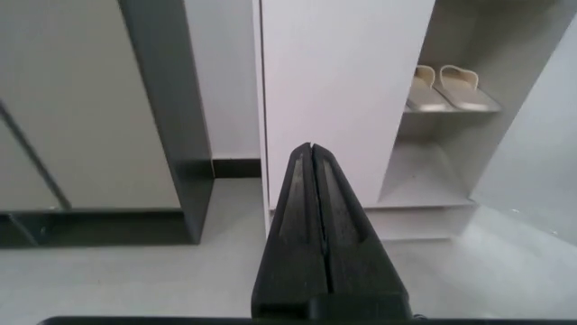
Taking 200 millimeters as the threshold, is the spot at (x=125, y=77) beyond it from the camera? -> Yes
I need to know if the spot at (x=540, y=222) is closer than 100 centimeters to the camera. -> Yes
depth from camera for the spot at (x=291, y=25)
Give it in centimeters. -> 37.1 centimeters
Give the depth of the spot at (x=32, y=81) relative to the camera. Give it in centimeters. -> 40.1 centimeters
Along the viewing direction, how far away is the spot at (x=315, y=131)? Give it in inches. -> 18.6 inches
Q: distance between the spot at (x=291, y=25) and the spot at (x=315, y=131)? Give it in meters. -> 0.163 meters
